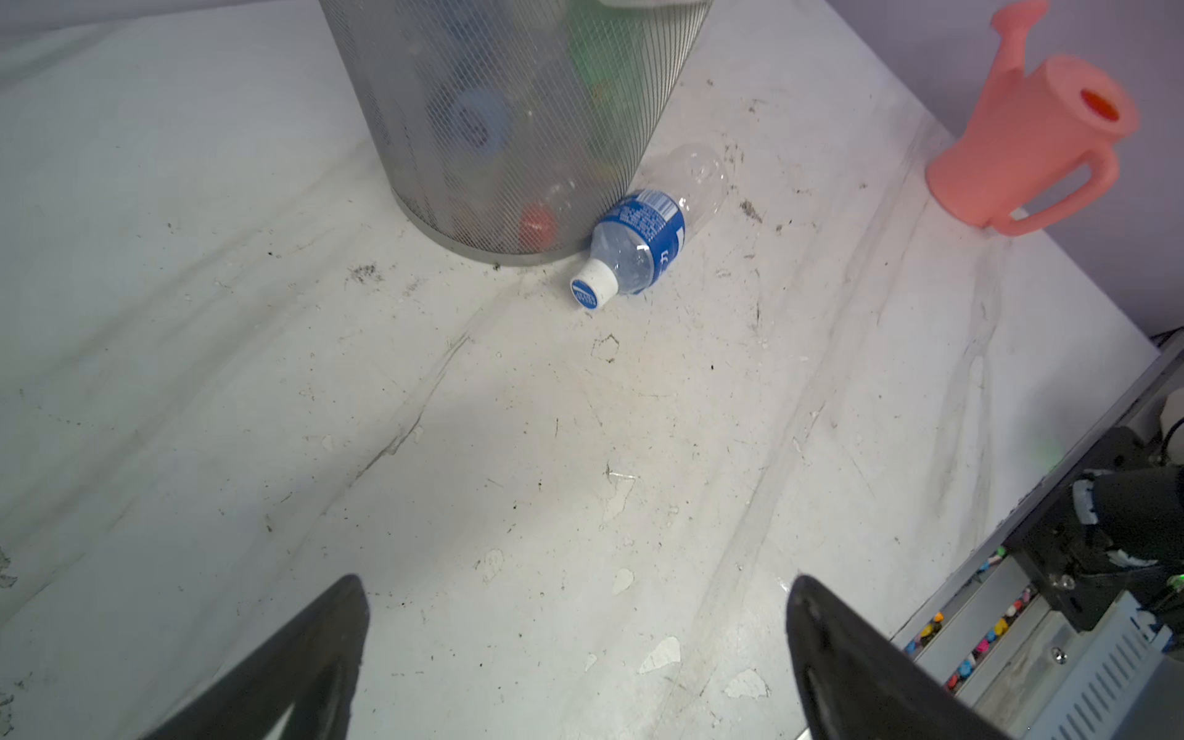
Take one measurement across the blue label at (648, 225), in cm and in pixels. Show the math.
True span ≈ 5.6 cm
Edges: (626, 196), (673, 258)
Span in pixels = √((673 − 626)² + (258 − 196)²) = 78 px
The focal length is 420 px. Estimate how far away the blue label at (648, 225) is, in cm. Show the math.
Distance from the camera = focal length × true span ÷ span in pixels = 420 × 5.6 ÷ 78 = 30.2 cm
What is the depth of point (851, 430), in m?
0.344
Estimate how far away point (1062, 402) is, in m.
0.396
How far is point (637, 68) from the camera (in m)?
0.214
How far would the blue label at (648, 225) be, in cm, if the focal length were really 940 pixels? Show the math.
Distance from the camera = focal length × true span ÷ span in pixels = 940 × 5.6 ÷ 78 = 67.5 cm
